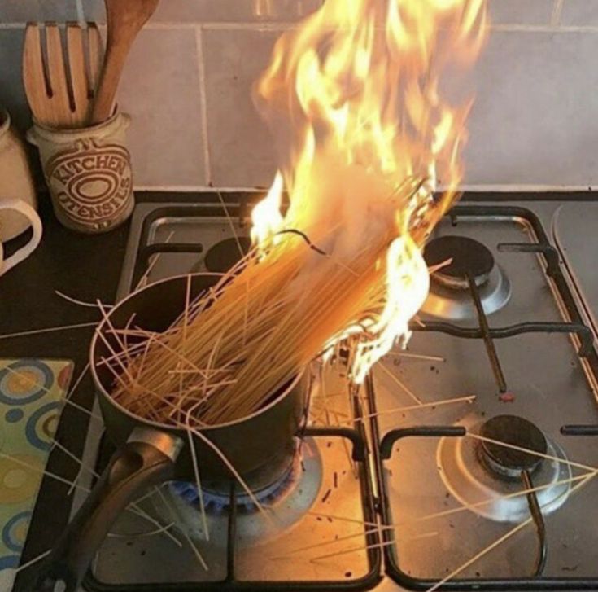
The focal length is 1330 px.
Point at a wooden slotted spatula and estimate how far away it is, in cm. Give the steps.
Pixel: (61, 73)
Edge pixels: (59, 129), (67, 25)
Size in the image = √((67 − 59)² + (129 − 25)²) = 104 px
Real size ≈ 8.6 cm
Distance = focal length × real size ÷ size in the image = 1330 × 8.6 ÷ 104 = 110.0 cm
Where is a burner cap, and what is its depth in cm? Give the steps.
Pixel: (460, 260)
Edge pixels: (424, 252), (491, 269)
Size in the image = √((491 − 424)² + (269 − 252)²) = 69 px
Real size ≈ 6.0 cm
Distance = focal length × real size ÷ size in the image = 1330 × 6.0 ÷ 69 = 115.7 cm
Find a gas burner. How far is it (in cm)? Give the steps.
Pixel: (248, 514)
Edge pixels: (165, 519), (320, 483)
Size in the image = √((320 − 165)² + (519 − 483)²) = 159 px
Real size ≈ 11.5 cm
Distance = focal length × real size ÷ size in the image = 1330 × 11.5 ÷ 159 = 96.2 cm
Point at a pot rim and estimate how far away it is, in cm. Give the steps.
Pixel: (166, 425)
Edge pixels: (93, 337), (267, 410)
Size in the image = √((267 − 93)² + (410 − 337)²) = 189 px
Real size ≈ 12.9 cm
Distance = focal length × real size ÷ size in the image = 1330 × 12.9 ÷ 189 = 90.8 cm
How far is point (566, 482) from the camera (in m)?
0.98
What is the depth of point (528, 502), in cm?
95.7
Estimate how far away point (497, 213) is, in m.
1.23
